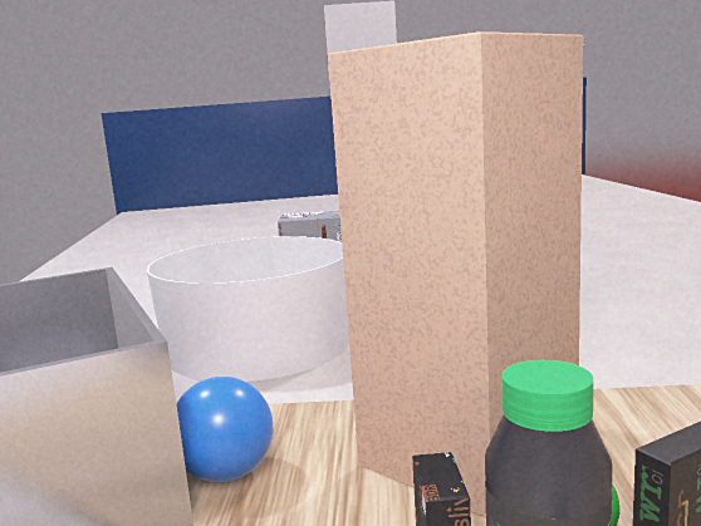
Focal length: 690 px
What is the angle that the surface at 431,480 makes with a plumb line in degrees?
90

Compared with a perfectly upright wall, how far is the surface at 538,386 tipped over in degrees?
90

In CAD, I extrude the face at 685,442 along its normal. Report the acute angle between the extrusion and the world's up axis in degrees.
0

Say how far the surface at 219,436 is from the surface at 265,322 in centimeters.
17

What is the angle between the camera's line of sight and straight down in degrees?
77

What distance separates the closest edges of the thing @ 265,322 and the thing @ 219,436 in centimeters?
11

